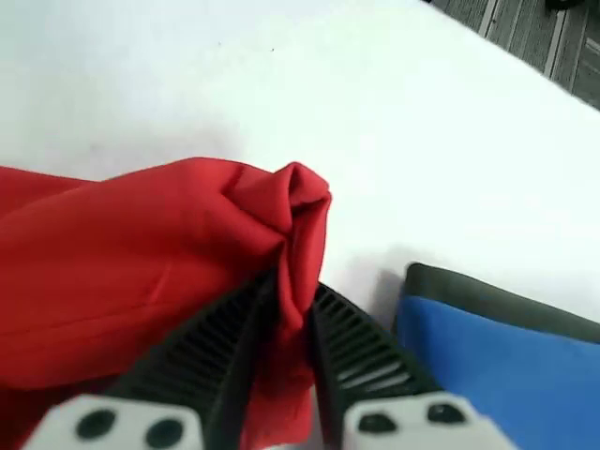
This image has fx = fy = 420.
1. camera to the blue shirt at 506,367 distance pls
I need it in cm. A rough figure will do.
13 cm
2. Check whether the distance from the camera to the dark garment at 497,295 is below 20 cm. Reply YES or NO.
YES
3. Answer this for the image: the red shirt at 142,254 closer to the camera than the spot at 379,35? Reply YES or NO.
YES
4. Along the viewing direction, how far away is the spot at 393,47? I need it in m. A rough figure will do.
0.21 m
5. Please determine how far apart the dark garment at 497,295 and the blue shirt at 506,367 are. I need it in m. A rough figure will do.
0.04 m
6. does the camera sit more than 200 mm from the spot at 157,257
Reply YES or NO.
NO
